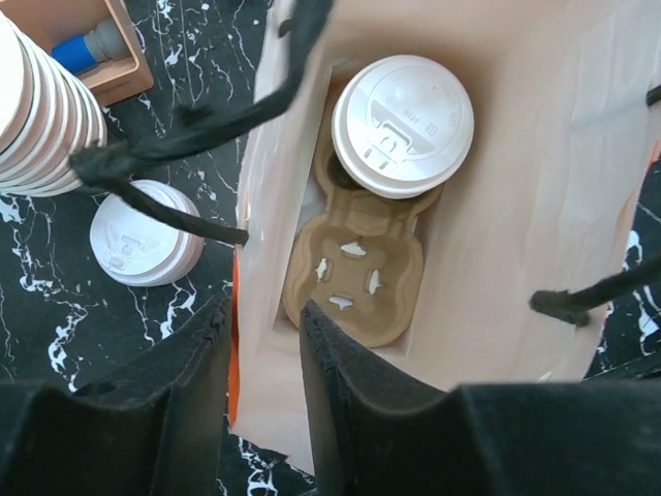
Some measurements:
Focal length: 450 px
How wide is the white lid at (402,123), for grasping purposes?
3.5 inches
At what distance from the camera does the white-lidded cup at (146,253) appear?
14.2 inches
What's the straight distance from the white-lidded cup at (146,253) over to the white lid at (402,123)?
8.5 inches
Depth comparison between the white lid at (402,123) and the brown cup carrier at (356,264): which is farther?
the brown cup carrier
